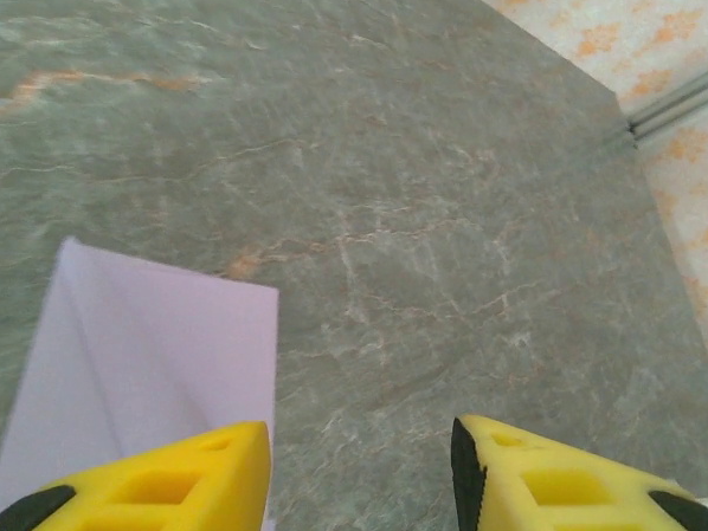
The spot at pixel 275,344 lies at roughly nine inches from the camera.
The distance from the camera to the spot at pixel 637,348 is seventeen inches.
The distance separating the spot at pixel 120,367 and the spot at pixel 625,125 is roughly twenty-seven inches.
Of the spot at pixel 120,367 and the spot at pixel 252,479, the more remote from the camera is the spot at pixel 120,367.
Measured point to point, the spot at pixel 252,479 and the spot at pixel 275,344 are five inches apart.
